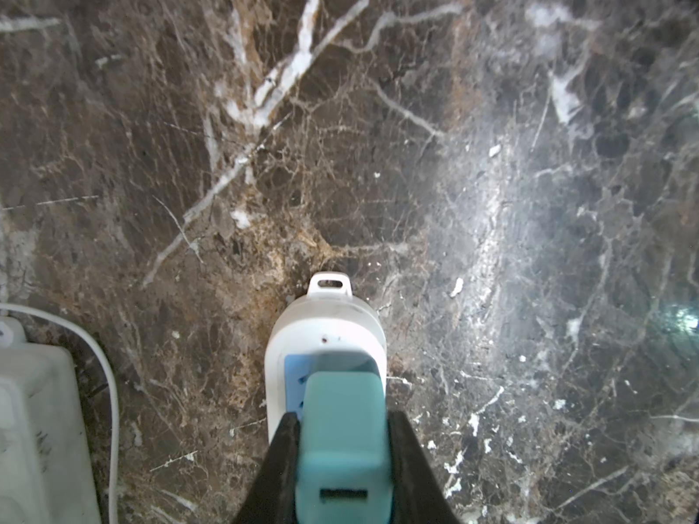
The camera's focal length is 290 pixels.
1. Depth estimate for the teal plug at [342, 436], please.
78 mm
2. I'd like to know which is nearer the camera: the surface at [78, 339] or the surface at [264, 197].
The surface at [264, 197]
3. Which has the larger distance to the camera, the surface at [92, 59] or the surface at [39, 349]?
The surface at [39, 349]
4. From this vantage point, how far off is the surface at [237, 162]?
126 mm
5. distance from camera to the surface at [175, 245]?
136 mm
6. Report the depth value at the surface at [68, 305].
146 mm
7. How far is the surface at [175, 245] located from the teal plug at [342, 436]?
111 mm
